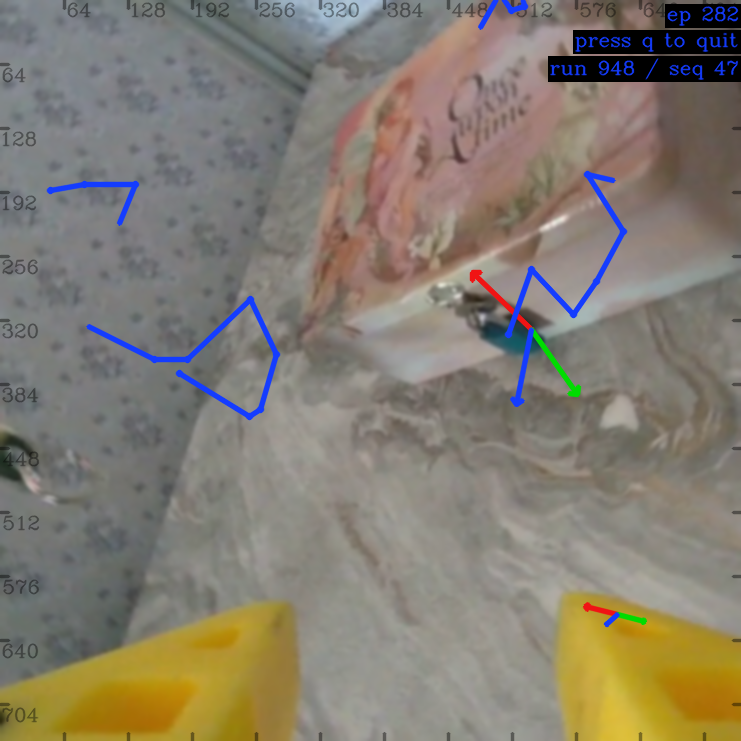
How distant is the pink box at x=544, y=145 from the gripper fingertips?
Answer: roughly 25.6 cm
